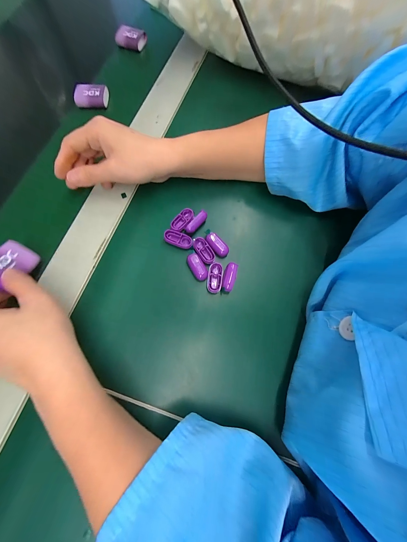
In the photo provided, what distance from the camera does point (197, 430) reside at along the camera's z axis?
169 mm

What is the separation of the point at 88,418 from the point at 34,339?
0.073m

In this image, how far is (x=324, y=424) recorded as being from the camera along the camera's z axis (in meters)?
0.139

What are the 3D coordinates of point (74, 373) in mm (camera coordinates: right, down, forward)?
(-100, 79, 161)

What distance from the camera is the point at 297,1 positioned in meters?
0.222

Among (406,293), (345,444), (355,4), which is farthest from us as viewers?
(355,4)

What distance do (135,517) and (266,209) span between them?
0.997ft

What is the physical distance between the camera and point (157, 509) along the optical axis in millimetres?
133

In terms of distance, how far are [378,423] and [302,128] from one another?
9.97 inches

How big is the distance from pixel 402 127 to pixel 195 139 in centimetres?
18.4

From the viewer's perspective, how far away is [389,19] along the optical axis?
209 millimetres

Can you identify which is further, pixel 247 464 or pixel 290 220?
pixel 290 220

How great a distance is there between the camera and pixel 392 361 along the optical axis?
5.18 inches

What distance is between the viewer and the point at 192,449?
0.159m

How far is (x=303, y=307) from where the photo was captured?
0.910 ft

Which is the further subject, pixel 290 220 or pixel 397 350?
pixel 290 220

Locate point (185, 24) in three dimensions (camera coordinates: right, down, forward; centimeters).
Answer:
(-2.3, -32.3, 27.4)

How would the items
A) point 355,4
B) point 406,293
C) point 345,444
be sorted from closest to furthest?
point 345,444 → point 406,293 → point 355,4

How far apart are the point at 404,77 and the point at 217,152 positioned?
16.3 cm

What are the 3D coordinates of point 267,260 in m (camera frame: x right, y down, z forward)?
(0.089, -0.014, 0.292)

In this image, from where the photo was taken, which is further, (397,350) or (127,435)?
(127,435)

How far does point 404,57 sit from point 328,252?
0.187 metres

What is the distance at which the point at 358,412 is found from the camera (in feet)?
0.415
